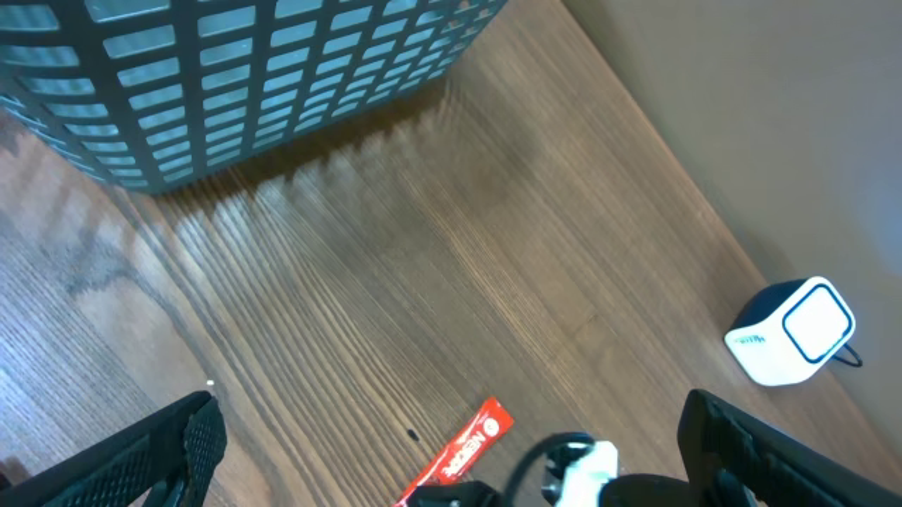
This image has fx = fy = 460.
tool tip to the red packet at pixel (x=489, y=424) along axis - 23.6 cm
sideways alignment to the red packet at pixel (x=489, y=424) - right by 3.5 cm
